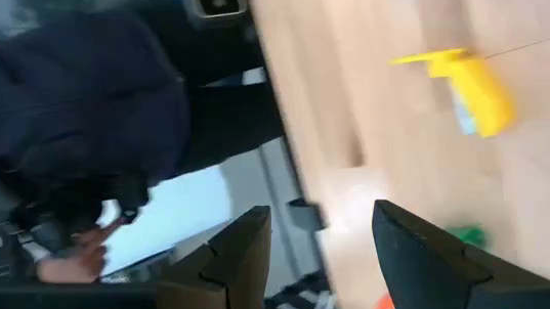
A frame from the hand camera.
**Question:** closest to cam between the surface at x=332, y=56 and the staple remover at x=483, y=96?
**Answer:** the staple remover at x=483, y=96

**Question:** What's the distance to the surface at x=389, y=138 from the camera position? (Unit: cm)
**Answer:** approximately 21.9 centimeters

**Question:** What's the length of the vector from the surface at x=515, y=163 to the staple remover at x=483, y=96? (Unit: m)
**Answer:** approximately 0.039 meters

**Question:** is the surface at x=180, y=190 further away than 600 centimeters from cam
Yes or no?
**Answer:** no

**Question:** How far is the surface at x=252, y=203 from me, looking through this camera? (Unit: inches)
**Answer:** approximately 104.9 inches

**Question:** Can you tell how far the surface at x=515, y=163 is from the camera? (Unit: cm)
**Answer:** approximately 15.6 centimeters

